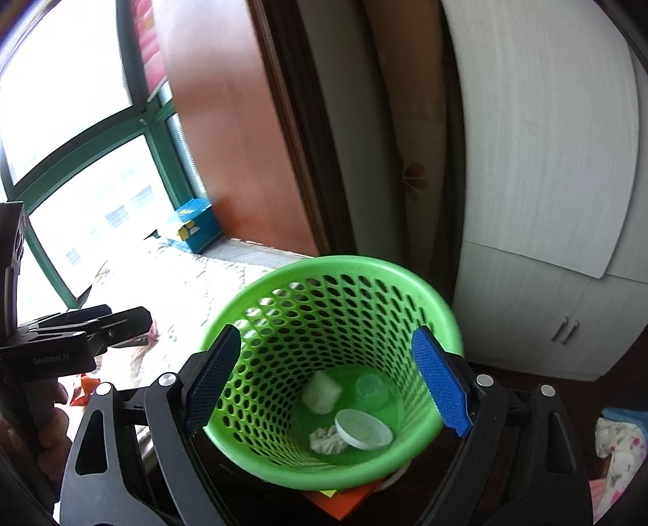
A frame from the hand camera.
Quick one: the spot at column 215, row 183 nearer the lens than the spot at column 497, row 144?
No
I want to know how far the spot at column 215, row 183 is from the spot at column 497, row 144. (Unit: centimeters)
54.7
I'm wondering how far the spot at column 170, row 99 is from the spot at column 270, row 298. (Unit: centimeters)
78.4
